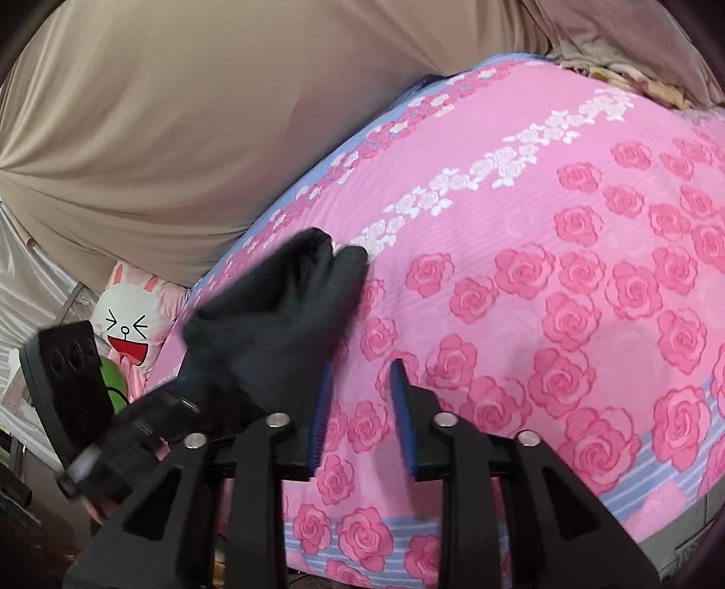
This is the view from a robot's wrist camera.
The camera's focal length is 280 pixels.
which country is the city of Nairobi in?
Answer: Kenya
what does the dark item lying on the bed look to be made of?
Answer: Soft fabric
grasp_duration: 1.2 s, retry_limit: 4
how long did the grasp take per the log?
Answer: 1.2 s
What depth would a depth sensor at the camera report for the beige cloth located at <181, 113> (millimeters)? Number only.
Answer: 376
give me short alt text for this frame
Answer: Black gripper over a pink rose-print bedsheet
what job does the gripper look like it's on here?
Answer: It seems to be handling a dark cloth on a bed, maybe folding or tidying it.
